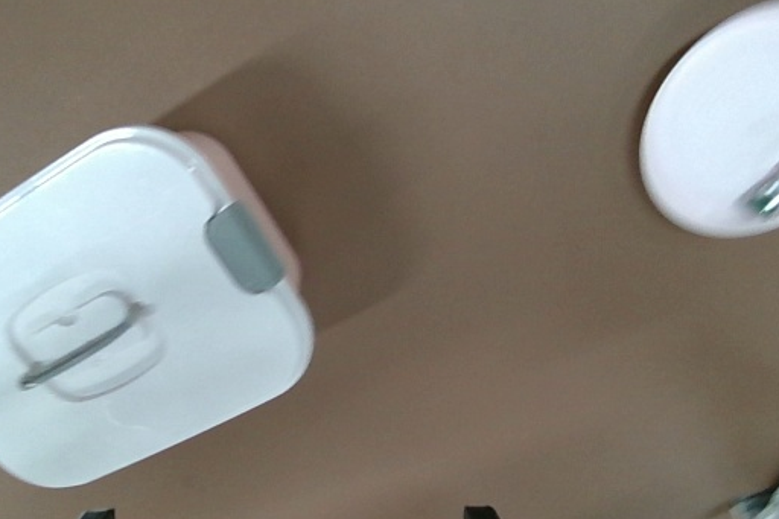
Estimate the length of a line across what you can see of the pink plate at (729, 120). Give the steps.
Physical size ≈ 18.1 cm
Edges: (726, 20), (726, 236)
Size in pixels = 236 − 20 = 216 px
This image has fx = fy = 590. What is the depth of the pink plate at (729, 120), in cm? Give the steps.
Depth = focal length × physical size / size in pixels = 590 × 18.1 / 216 = 49.4 cm
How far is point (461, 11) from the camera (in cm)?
48.2
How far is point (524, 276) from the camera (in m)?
0.579
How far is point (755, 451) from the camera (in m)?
0.647
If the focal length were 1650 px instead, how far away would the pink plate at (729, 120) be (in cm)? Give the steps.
Depth = focal length × physical size / size in pixels = 1650 × 18.1 / 216 = 138.3 cm
